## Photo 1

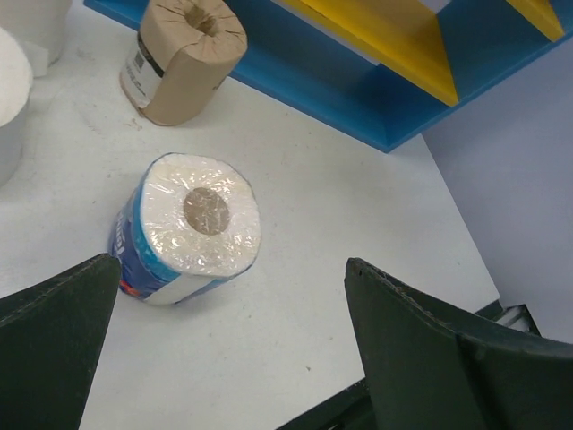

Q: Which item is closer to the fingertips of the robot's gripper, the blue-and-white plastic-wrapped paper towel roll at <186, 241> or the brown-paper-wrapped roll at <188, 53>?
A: The blue-and-white plastic-wrapped paper towel roll.
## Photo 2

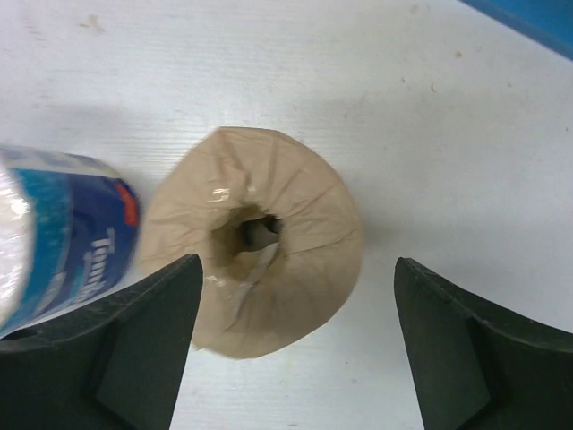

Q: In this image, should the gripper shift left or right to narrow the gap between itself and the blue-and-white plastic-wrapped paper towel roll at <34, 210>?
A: Left.
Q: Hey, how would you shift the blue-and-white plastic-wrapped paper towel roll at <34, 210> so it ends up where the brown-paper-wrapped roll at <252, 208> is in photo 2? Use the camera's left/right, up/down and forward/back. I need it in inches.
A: Right: 4.2 inches, up: 0.0 inches and back: 0.1 inches.
